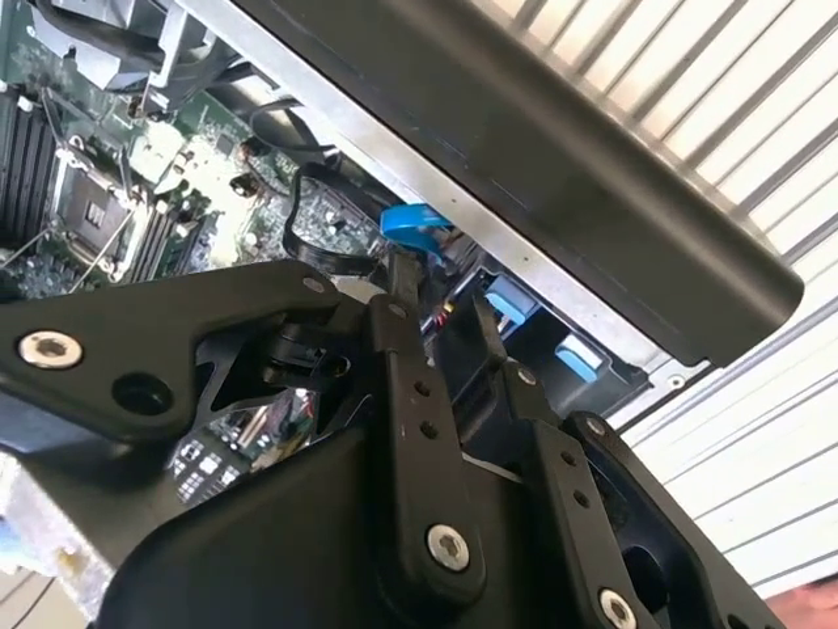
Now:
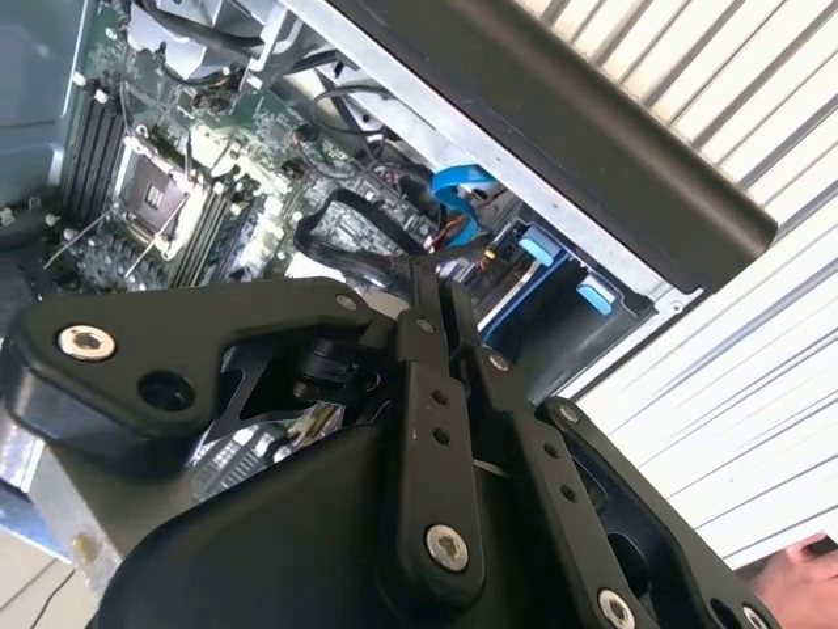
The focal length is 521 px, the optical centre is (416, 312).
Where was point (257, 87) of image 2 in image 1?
[163, 106]
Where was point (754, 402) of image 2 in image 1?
[757, 440]
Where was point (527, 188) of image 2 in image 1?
[490, 235]
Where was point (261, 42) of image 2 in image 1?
[162, 51]
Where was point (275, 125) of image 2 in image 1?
[222, 137]
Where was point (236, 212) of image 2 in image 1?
[183, 234]
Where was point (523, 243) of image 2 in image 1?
[488, 296]
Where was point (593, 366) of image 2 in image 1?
hidden
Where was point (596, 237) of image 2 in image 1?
[577, 297]
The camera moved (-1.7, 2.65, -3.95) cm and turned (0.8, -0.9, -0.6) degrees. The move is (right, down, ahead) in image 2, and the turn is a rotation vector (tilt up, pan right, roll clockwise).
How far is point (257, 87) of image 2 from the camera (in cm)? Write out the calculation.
Match in image 1: (163, 106)
Lens distortion: small
Corrected for the turn = (163, 106) rotated by (-0.8, 0.9, 0.6) degrees = (176, 113)
Disparity in x = 176 − 257 = -81 px
Pixels from centre = 176 − 416 = -240 px
Depth = (focal length × move right − pixels from centre × move ahead) ÷ disparity = (521 × (-1.7) − (-240) × (-3.95)) ÷ (-81) = (-885.7 − 948) ÷ (-81) = -1833.7 ÷ (-81) = 22.6 cm
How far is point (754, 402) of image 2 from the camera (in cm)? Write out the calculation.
Match in image 1: (757, 440)
Lens distortion: small
Corrected for the turn = (757, 440) rotated by (-0.8, 0.9, 0.6) degrees = (769, 453)
Disparity in y = 453 − 402 = 51 px
Pixels from centre = 453 − 312 = 141 px
Depth = (focal length × move down − pixels from centre × move ahead) ÷ disparity = (521 × 2.65 − 141 × (-3.95)) ÷ 51 = (1380.65 − (-556.95)) ÷ 51 = 1937.6 ÷ 51 = 38.0 cm
